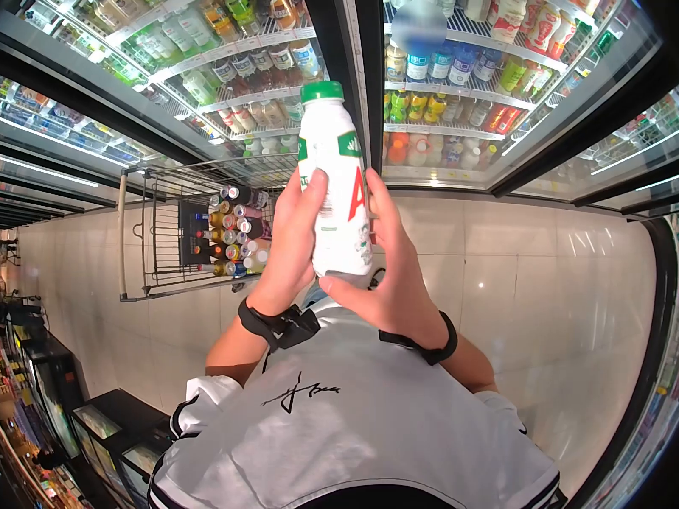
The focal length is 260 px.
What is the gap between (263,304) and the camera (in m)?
0.279

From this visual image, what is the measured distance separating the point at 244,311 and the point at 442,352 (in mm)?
241

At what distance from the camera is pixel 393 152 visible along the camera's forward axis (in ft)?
3.433

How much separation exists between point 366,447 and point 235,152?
1286mm

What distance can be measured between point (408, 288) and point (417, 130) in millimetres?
907

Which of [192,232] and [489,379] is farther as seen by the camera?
[192,232]

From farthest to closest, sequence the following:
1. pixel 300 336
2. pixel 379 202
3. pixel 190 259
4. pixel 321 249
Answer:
pixel 190 259 > pixel 300 336 > pixel 321 249 > pixel 379 202

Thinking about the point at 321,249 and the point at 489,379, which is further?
the point at 489,379

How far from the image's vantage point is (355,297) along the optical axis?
0.229 meters

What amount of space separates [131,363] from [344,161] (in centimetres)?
260.3

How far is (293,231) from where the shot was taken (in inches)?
9.16

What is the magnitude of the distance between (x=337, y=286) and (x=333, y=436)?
0.136 meters

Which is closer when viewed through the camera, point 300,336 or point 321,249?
point 321,249

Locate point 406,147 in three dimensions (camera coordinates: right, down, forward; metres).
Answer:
(0.296, -0.457, 1.036)

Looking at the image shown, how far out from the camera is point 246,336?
0.311 meters

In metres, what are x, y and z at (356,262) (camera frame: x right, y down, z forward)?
(0.017, 0.008, 0.256)

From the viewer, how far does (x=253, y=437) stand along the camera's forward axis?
186mm

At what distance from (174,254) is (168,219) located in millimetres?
136

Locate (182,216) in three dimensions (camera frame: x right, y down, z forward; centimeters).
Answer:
(-60.8, -14.6, 87.5)

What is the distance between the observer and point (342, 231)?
240 mm

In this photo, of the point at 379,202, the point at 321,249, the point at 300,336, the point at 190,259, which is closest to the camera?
the point at 379,202

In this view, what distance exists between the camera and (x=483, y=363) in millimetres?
340

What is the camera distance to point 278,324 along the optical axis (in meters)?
0.303
